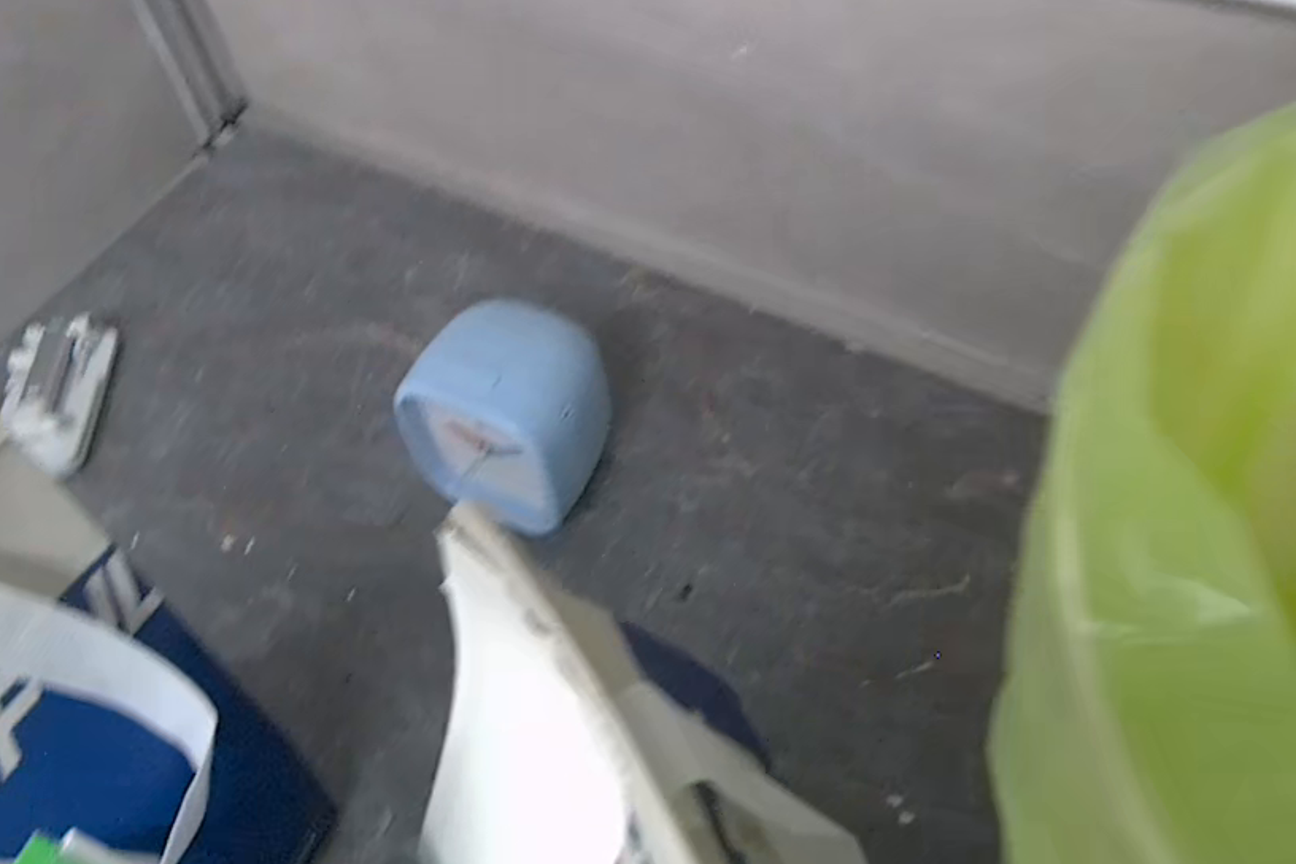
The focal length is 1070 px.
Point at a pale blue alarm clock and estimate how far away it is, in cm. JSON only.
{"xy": [505, 383], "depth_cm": 50.0}
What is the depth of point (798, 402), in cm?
57.9
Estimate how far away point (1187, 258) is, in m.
0.210
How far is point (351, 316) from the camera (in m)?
0.688
